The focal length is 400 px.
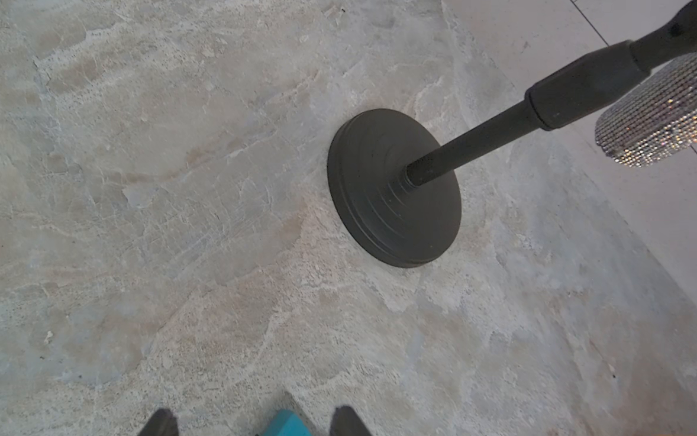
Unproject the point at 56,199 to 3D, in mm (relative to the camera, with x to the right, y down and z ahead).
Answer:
(-144, -8, 169)

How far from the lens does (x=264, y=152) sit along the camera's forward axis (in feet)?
0.816

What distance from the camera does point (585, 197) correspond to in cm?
46.1

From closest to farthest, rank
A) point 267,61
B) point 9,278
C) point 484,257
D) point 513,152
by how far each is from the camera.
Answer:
point 9,278
point 267,61
point 484,257
point 513,152

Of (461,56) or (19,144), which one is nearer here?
(19,144)

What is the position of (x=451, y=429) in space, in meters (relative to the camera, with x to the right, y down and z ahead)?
(0.060, 0.124, 0.279)

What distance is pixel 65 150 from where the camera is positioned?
0.579 feet

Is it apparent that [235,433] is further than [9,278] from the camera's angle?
Yes

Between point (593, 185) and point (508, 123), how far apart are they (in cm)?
29.5

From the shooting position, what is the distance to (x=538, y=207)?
408 millimetres

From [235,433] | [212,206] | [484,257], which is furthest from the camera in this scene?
[484,257]

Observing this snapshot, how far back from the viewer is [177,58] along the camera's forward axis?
0.229 metres

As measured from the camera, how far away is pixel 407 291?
28.8 centimetres

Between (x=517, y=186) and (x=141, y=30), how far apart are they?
1.102ft

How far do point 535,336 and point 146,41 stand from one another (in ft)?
1.140

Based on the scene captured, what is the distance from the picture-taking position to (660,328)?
0.464 meters

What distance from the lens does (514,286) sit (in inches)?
14.02

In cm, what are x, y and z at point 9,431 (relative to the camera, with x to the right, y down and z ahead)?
(-13.8, 8.3, 14.0)

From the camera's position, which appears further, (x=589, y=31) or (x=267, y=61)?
(x=589, y=31)

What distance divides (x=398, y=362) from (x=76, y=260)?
198 mm

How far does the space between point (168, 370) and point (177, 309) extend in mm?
27

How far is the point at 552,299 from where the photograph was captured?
1.243 ft

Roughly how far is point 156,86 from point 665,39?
235 mm
